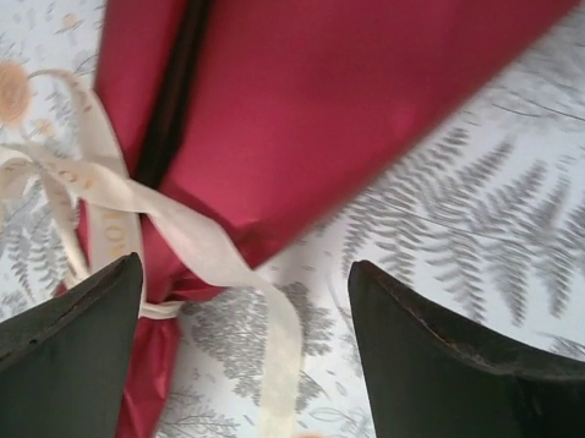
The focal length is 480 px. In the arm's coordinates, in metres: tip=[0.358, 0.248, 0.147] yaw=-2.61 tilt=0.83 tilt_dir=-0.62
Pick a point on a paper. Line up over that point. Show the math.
Paper: pixel (345, 76)
Where the gripper would land: (345, 214)
Gap right in the picture ≈ 0.013 m
Gap up in the picture ≈ 0.067 m
Picture right, in the arm's axes = (cos(yaw), sin(yaw)) = (cos(-2.61), sin(-2.61)) = (-0.862, -0.507)
Picture up, in the arm's axes = (-sin(yaw), cos(yaw)) = (0.507, -0.862)
Move = gap right × picture right + gap up × picture up = 0.013 × (-0.862, -0.507) + 0.067 × (0.507, -0.862) = (0.023, -0.064) m
Goal = tip + move = (0.358, 0.248) + (0.023, -0.064) = (0.381, 0.184) m
Distance to move = √(0.023² + (-0.064)²) = 0.068 m
Lined up before the move (within 0.02 m)? 0.068 ≥ 0.02, so no
